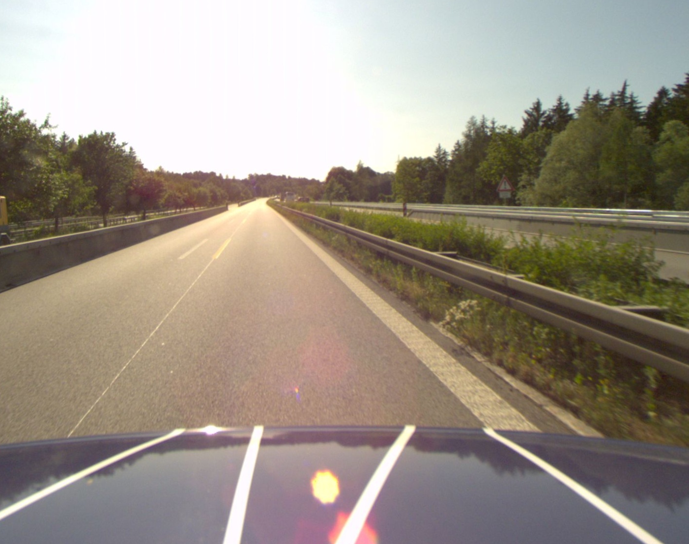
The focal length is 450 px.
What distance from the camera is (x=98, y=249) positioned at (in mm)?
11895

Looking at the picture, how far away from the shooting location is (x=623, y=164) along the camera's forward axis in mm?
29060

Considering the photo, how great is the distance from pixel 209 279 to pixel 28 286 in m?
3.61

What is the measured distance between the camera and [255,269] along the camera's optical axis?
1043 centimetres

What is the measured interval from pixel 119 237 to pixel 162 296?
7.85m

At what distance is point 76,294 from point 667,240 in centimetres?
1537

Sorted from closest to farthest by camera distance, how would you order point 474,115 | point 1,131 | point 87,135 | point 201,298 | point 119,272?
1. point 201,298
2. point 119,272
3. point 1,131
4. point 87,135
5. point 474,115

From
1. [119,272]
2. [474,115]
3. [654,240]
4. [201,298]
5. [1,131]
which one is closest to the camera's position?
[201,298]

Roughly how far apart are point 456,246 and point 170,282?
18.0 ft

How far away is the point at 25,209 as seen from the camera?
19.6 metres

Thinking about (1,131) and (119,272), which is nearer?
(119,272)

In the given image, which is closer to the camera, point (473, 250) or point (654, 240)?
point (473, 250)

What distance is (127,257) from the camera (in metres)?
12.6

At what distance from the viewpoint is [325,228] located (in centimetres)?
1627

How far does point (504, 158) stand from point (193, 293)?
127 ft

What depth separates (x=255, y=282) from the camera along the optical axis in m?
8.67

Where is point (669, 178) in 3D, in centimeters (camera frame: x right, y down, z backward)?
(2671, -837, -4334)

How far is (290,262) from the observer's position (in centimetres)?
1128

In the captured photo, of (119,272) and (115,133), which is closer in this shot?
(119,272)

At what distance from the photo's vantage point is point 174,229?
22.8 meters

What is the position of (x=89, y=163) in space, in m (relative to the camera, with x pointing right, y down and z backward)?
(-20.41, -8.40, -31.64)

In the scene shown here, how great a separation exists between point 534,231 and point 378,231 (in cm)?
1208

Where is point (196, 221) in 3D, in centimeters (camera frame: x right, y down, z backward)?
(-1086, -357, -3073)
